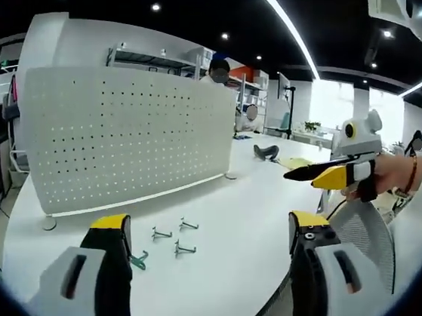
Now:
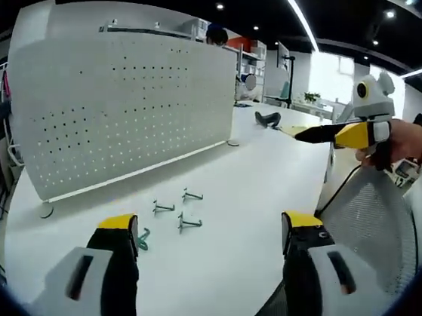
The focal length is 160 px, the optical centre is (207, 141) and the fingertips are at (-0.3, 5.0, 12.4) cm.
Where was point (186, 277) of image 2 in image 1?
[179, 295]
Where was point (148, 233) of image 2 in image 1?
[146, 255]
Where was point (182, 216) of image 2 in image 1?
[178, 243]
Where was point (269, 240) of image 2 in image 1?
[259, 266]
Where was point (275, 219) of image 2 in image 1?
[267, 248]
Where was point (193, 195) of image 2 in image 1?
[189, 225]
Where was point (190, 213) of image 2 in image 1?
[186, 241]
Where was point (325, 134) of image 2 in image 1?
[313, 172]
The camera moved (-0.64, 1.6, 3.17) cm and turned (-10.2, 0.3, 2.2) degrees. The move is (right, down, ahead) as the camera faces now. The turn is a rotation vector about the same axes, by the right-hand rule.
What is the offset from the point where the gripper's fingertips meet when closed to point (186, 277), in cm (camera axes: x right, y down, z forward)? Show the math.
Same point in image 1: (179, 295)
Lens distortion: too large to triangulate
Depth ≈ 17.0 cm
Right of the camera ≈ -3.1 cm
Down from the camera ≈ 20.1 cm
Offset = (right, down, depth) - fingertips = (-3.1, 20.1, 17.0) - (-0.3, 5.0, 12.4) = (-2.8, 15.1, 4.6) cm
Between the fingers? no
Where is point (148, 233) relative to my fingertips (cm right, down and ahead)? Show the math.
Same point in image 1: (146, 255)
Lens distortion: too large to triangulate
Depth ≈ 24.1 cm
Right of the camera ≈ -10.7 cm
Down from the camera ≈ 16.8 cm
Offset = (right, down, depth) - fingertips = (-10.7, 16.8, 24.1) - (-0.3, 5.0, 12.4) = (-10.4, 11.8, 11.7) cm
Between the fingers? no
